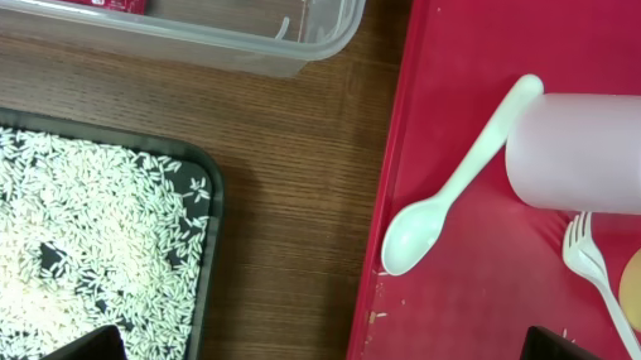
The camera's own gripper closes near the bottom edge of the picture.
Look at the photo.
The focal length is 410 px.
approach-axis distance from the fingertips to the red tray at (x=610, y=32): 23.4 cm
fingertips to the spoon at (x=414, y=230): 17.5 cm
side shift to align with the red tray: Right by 19.6 cm
